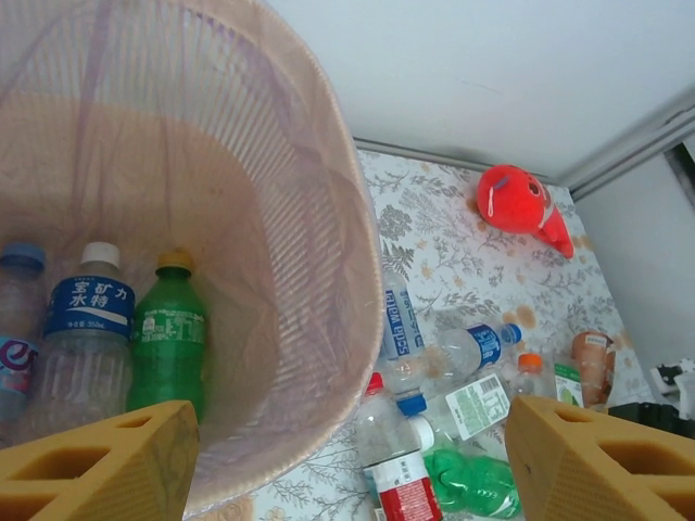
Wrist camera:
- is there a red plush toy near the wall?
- yes, there is
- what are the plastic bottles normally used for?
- holding drinks
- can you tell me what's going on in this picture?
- a gripper is held over a lined bin with a few plastic bottles inside, while more bottles and a red plush toy lie on a floral-patterned surface beside it.
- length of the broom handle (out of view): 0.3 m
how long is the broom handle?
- 0.3 m
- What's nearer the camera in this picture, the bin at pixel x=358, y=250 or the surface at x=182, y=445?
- The surface at x=182, y=445 is nearer the lens.
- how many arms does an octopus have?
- eight
